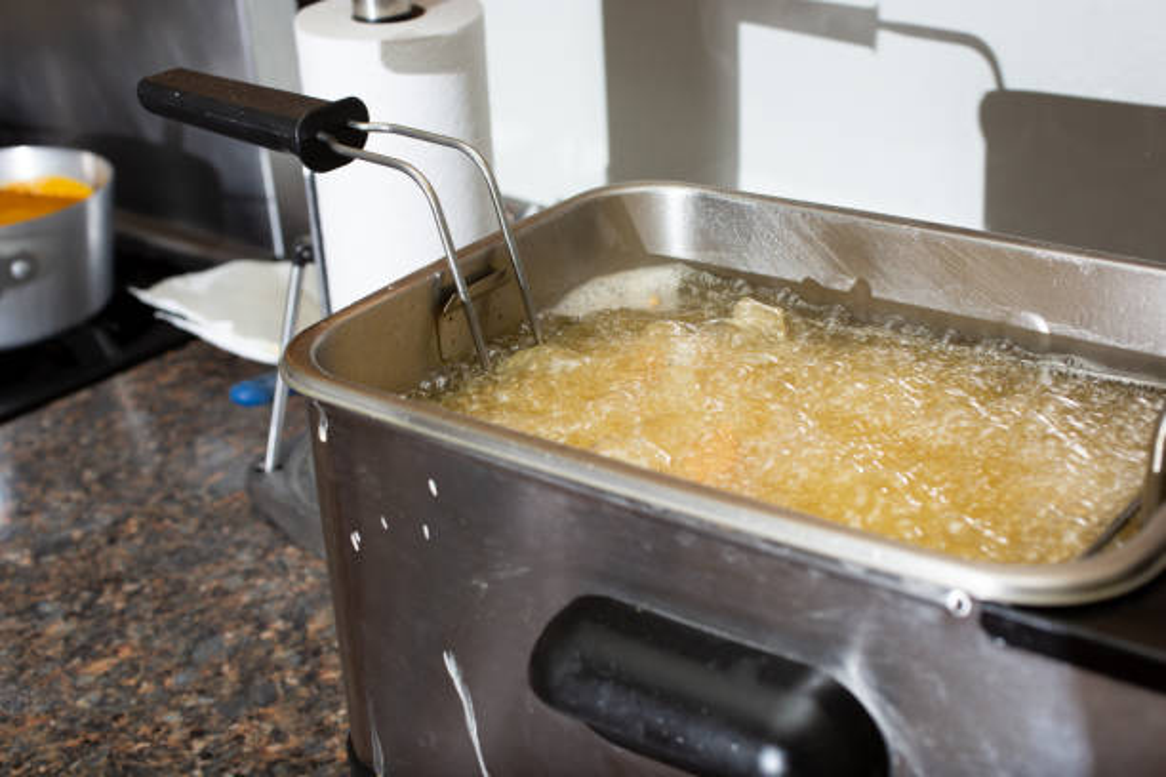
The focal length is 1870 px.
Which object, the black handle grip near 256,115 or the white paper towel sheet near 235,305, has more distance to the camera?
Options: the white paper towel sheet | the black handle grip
the white paper towel sheet

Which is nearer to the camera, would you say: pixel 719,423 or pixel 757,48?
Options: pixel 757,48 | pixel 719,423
pixel 719,423

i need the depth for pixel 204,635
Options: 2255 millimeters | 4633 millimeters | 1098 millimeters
1098 millimeters

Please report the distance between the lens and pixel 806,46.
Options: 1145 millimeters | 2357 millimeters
1145 millimeters

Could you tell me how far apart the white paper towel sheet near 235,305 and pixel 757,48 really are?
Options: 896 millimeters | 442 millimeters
442 millimeters

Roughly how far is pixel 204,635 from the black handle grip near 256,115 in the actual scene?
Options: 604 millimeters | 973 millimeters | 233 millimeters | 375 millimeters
375 millimeters

